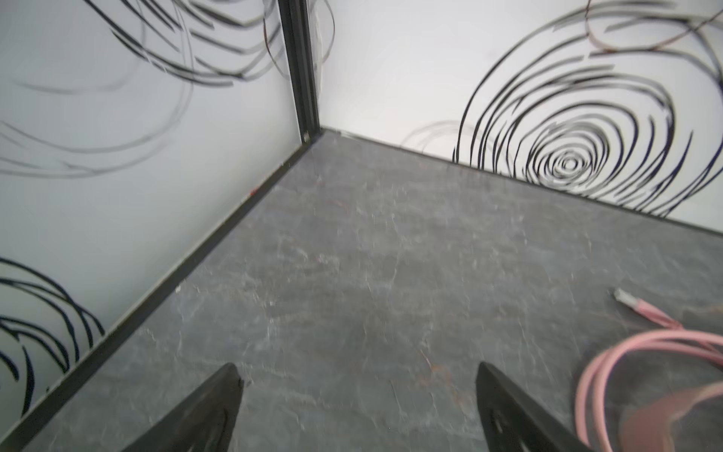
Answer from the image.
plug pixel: column 626, row 299
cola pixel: Not visible
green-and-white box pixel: No green-and-white box visible
